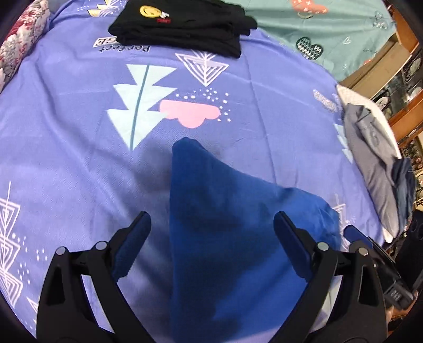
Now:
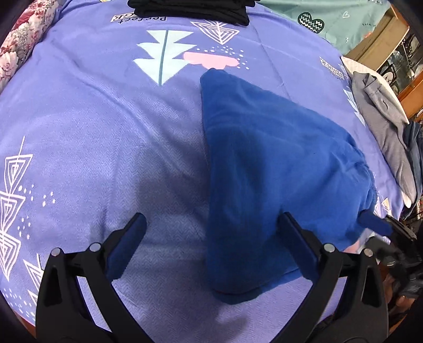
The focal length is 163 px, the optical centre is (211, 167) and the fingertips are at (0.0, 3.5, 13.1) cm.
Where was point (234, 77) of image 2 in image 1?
[205, 156]
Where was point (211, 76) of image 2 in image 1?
[183, 149]
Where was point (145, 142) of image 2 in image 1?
[116, 222]
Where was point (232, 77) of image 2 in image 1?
[203, 155]
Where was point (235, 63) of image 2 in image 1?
[216, 114]
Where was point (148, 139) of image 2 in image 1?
[118, 219]
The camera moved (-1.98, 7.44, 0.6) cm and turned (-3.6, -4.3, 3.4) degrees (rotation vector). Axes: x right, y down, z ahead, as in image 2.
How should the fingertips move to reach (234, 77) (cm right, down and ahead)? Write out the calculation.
In image 1: (205, 156)
Lens distortion: too large to triangulate
Depth by eye: about 15.0 cm
Right of the camera: about 2.4 cm
Down from the camera: about -9.4 cm
From the fingertips = (right, down, depth) - fingertips = (2.4, -9.4, 15.0) - (0.0, 3.5, 13.1) = (2.4, -12.9, 1.9) cm
Between the fingers? no
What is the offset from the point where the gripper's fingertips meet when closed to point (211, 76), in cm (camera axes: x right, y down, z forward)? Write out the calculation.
In image 1: (183, 149)
Lens distortion: too large to triangulate
Depth by eye: about 16.0 cm
Right of the camera: about 0.1 cm
Down from the camera: about -10.2 cm
From the fingertips = (right, down, depth) - fingertips = (0.1, -10.2, 16.0) - (0.0, 3.5, 13.1) = (0.1, -13.7, 2.9) cm
Between the fingers? no
